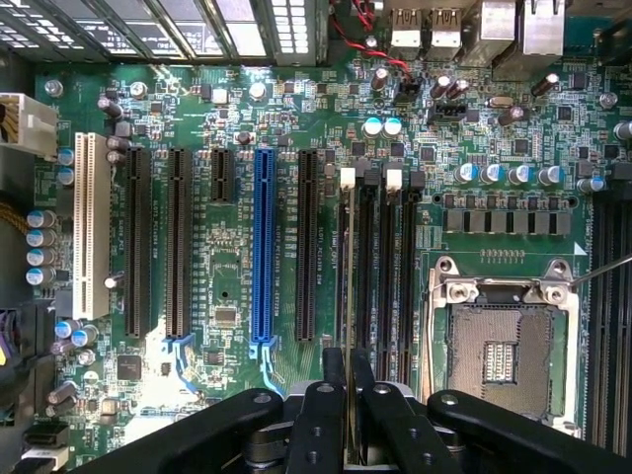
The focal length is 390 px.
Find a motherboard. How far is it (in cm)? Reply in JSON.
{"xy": [260, 217], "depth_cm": 18.3}
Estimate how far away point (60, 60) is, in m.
0.188
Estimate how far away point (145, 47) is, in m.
0.177
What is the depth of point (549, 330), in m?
0.189
